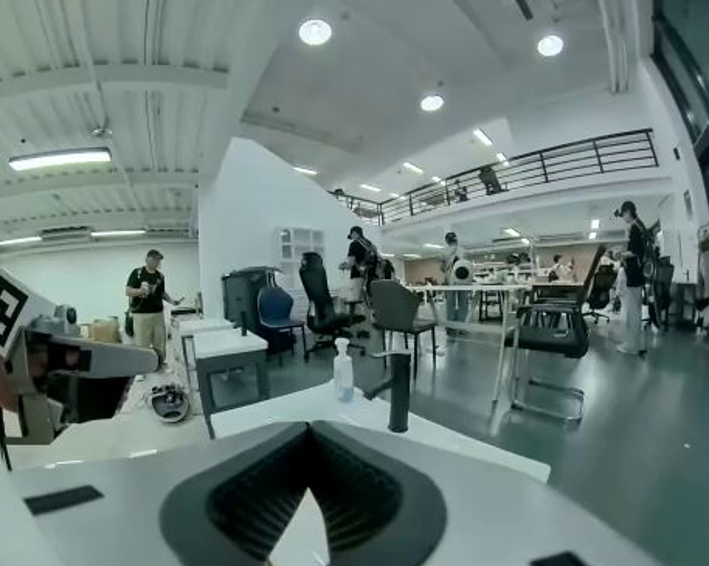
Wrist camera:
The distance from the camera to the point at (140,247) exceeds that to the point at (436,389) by 210 cm.
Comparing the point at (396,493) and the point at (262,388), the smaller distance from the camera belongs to the point at (396,493).
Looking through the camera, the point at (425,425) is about 46 cm away.
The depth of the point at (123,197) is 273 cm.
